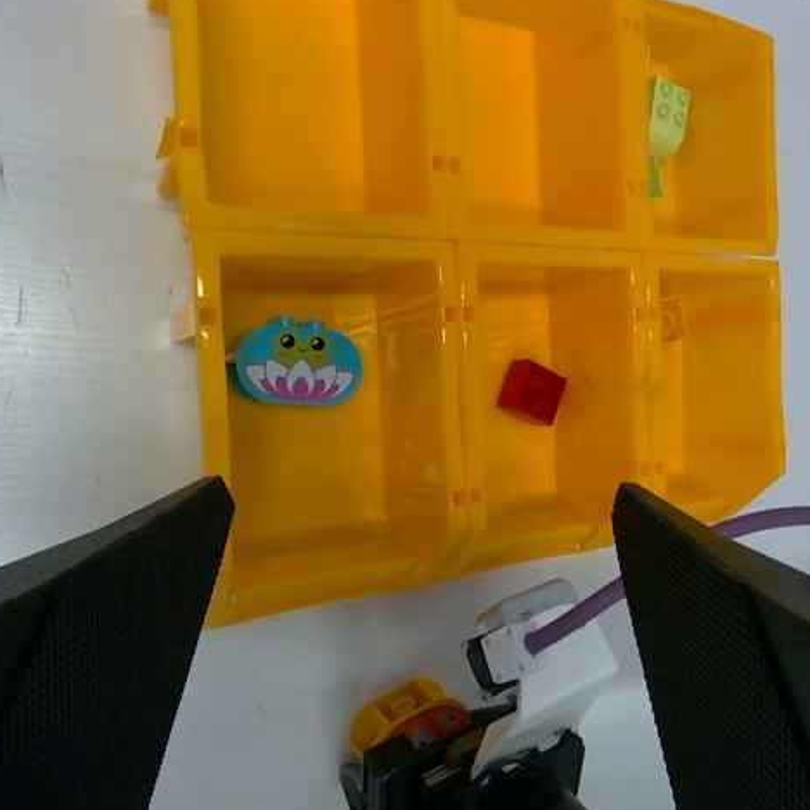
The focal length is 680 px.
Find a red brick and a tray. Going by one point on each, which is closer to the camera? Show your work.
Red brick: pixel (532, 390), depth: about 40.9 cm
Tray: pixel (327, 572), depth: about 33.4 cm
Depths: 33.4 < 40.9
Closer: tray
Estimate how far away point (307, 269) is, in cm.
30.9
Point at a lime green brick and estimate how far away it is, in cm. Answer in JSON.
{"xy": [667, 116], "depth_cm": 45.5}
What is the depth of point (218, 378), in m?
0.27
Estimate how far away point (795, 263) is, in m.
0.56
